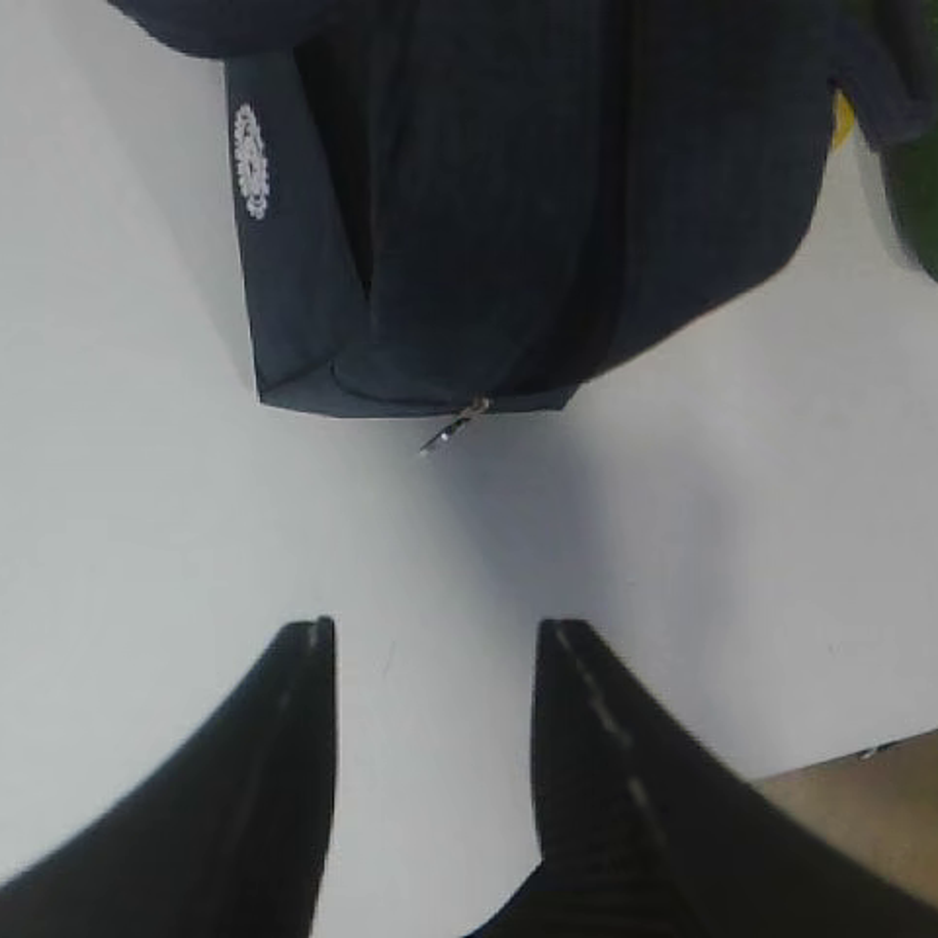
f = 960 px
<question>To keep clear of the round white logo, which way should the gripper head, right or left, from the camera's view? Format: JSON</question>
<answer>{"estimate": "right"}</answer>
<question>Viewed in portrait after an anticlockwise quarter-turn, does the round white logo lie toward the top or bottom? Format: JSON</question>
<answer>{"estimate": "bottom"}</answer>
